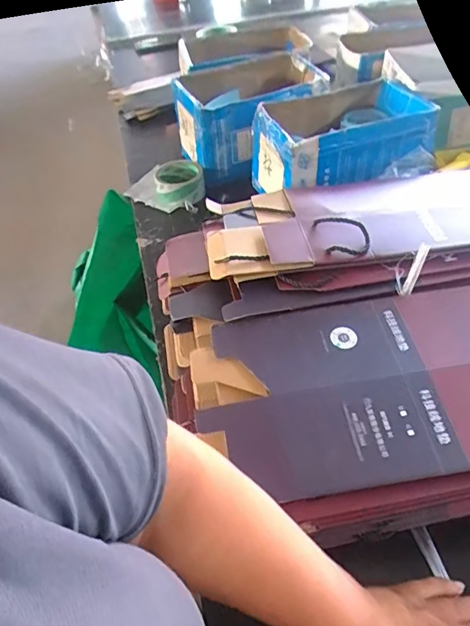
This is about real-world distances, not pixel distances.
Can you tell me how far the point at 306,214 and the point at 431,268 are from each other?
0.16m

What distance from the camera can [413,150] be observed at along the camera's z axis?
0.77m

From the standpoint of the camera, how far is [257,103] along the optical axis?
779 millimetres

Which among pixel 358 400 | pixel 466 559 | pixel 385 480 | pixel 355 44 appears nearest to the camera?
pixel 385 480

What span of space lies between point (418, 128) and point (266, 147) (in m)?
0.24

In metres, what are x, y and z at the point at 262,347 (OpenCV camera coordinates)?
(0.029, 0.036, 0.492)

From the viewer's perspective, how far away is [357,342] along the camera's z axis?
0.48 m

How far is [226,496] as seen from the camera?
1.027 feet

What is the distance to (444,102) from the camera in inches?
30.95

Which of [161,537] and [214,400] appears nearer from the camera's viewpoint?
[161,537]

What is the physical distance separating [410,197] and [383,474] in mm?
415

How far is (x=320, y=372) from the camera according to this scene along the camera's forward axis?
457 millimetres

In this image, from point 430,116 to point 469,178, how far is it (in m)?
0.12

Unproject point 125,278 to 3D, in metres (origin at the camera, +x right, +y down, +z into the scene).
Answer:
(-0.226, -0.071, 0.965)

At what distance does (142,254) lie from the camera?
0.78 m

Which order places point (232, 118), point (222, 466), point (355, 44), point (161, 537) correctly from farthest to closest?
1. point (355, 44)
2. point (232, 118)
3. point (222, 466)
4. point (161, 537)

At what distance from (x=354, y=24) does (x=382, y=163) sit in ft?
1.46

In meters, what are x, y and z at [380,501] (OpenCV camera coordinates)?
(0.124, 0.161, 0.399)

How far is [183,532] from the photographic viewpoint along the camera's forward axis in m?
0.30

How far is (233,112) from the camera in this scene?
784mm

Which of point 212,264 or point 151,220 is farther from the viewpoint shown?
point 151,220

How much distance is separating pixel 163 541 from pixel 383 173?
0.69 metres

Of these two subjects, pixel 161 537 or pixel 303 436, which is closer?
pixel 161 537
